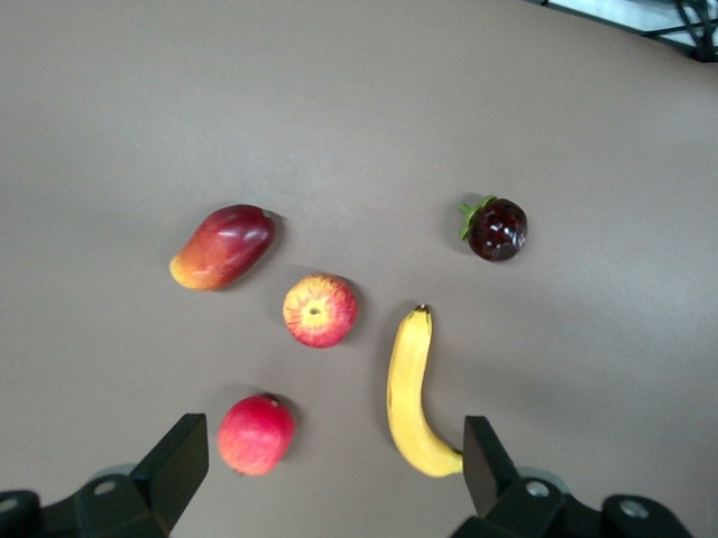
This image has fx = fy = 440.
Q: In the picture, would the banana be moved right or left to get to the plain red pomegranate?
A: Left.
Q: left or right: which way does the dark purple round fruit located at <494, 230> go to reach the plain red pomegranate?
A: Left.
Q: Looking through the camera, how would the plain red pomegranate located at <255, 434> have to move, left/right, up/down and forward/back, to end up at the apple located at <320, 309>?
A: 6.8 cm right; 12.8 cm up; 1.8 cm back.
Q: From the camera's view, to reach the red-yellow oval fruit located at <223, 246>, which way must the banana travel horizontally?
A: Left.
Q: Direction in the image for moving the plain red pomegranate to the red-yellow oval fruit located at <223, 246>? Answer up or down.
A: Up.
